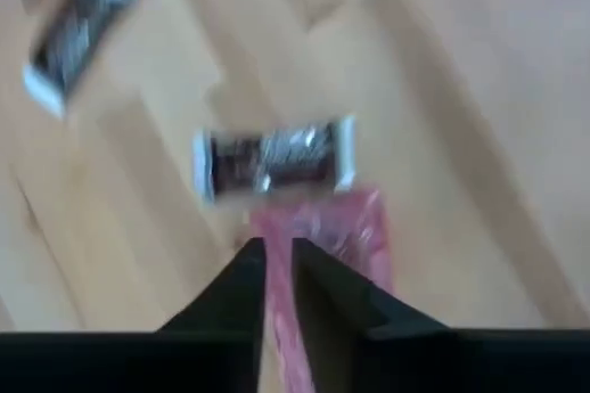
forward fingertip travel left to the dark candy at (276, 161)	7.3 centimetres
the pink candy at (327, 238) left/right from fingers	right by 2.4 centimetres
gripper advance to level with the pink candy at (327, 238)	5.7 centimetres
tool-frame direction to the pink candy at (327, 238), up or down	down
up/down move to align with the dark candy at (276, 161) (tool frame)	up by 0.9 centimetres
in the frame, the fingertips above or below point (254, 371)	above
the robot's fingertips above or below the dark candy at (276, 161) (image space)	below
